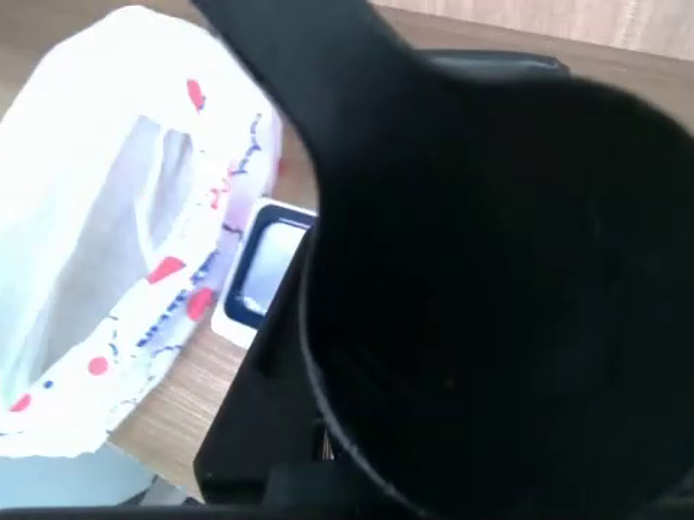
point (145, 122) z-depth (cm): 45
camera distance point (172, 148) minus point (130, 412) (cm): 7
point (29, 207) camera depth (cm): 41
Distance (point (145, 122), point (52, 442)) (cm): 28
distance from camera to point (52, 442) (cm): 36
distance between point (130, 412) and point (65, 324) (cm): 11
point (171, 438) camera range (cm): 37
